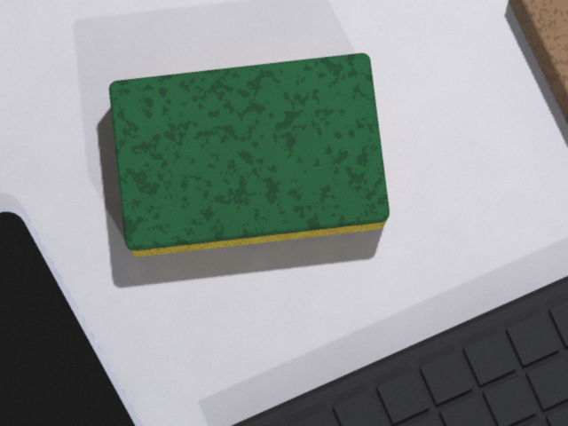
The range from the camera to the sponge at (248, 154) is sixty-six centimetres.
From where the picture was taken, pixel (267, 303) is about sixty-eight centimetres away.
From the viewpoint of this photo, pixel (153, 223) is sixty-five centimetres away.
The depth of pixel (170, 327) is sixty-eight centimetres.
